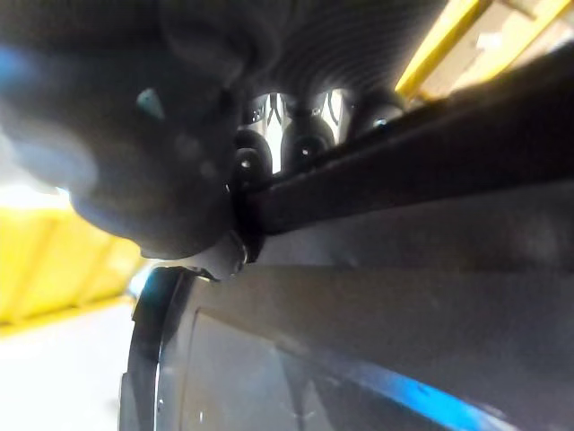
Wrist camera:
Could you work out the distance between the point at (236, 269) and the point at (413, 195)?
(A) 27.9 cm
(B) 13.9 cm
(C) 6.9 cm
(C) 6.9 cm
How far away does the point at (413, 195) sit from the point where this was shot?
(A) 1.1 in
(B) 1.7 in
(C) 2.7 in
(C) 2.7 in
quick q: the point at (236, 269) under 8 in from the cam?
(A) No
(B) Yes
(B) Yes
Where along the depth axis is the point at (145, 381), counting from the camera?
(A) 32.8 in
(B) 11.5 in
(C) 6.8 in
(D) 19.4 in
(C) 6.8 in
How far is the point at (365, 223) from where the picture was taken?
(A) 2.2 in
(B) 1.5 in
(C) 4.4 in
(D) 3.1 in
(D) 3.1 in
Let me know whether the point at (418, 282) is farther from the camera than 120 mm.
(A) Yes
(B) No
(B) No
